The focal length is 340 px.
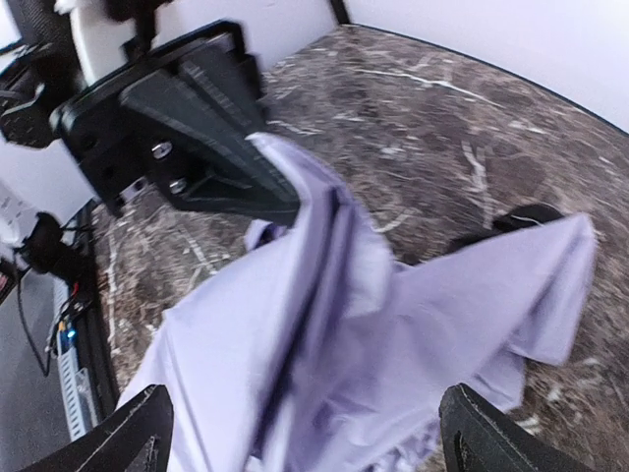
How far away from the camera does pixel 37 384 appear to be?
1.353 ft

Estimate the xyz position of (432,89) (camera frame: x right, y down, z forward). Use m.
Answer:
(0.187, -0.215, 0.438)

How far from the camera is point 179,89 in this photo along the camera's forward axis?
4.03 inches

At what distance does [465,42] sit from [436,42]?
0.237 feet

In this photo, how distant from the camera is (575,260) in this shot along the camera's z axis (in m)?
0.19

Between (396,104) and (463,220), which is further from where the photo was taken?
(396,104)

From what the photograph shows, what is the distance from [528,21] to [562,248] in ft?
1.21

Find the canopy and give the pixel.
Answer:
(344, 334)

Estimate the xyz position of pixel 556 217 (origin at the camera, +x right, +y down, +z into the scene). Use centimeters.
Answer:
(24.3, -1.8, 26.3)

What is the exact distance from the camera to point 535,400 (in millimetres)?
207

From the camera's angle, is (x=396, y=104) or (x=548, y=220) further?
(x=396, y=104)

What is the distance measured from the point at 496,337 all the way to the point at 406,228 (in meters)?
0.17

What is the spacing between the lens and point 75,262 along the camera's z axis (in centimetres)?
48.9

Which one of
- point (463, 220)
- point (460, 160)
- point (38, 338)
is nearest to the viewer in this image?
point (463, 220)

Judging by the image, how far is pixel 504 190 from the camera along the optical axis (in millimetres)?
316

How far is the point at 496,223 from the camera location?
296 millimetres

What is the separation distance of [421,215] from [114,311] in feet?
1.42

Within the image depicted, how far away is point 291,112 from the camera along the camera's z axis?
0.53 m
